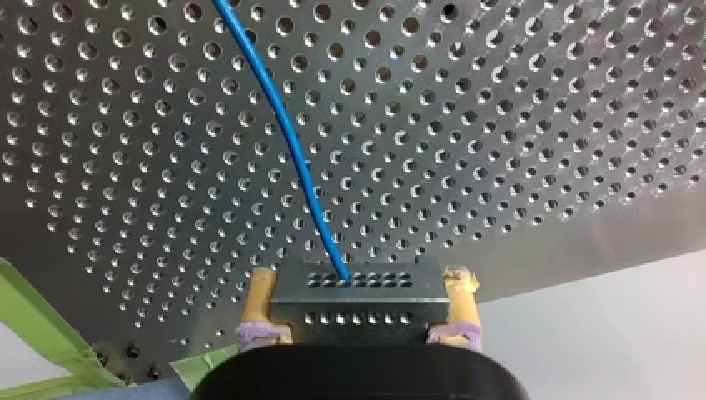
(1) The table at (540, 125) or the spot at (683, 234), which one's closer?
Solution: The table at (540, 125) is closest.
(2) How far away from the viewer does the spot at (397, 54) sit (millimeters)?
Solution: It's about 267 millimeters away.
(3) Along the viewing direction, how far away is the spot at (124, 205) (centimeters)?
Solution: I'd say 31.5 centimeters.
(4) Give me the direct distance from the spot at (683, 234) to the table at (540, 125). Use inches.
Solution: Roughly 5.7 inches in a straight line.
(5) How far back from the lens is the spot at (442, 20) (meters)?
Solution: Depth: 0.255 meters.
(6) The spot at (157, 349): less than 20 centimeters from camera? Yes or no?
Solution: No
